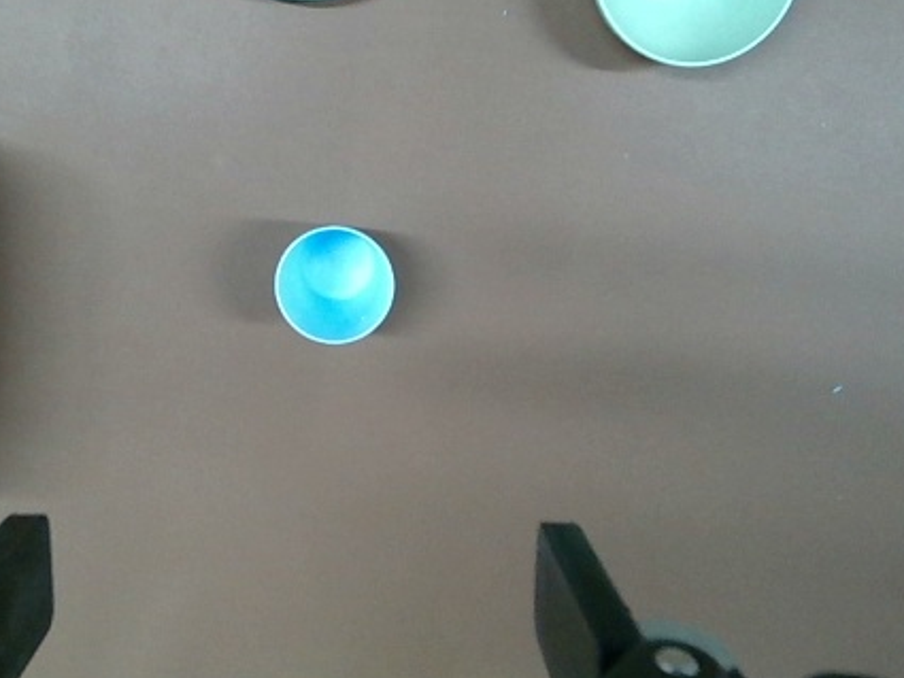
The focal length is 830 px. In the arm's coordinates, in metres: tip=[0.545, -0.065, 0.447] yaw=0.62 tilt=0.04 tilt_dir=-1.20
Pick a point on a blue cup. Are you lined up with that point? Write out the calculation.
Blue cup: pixel (332, 277)
Going straight down, the gripper lands at: (339, 264)
Error right in the picture ≈ -0.006 m
Error up in the picture ≈ -0.010 m
Picture right, in the arm's axes = (cos(yaw), sin(yaw)) = (cos(0.62), sin(0.62)) = (0.814, 0.581)
Picture up, in the arm's axes = (-sin(yaw), cos(yaw)) = (-0.581, 0.814)
Move = error right × picture right + error up × picture up = -0.006 × (0.814, 0.581) + (-0.010) × (-0.581, 0.814) = (0.001, -0.012) m
Goal = tip + move = (0.545, -0.065) + (0.001, -0.012) = (0.546, -0.077) m
Distance to move = √(0.001² + (-0.012)²) = 0.012 m
Lined up (within 0.02 m)? 0.012 < 0.02, so yes
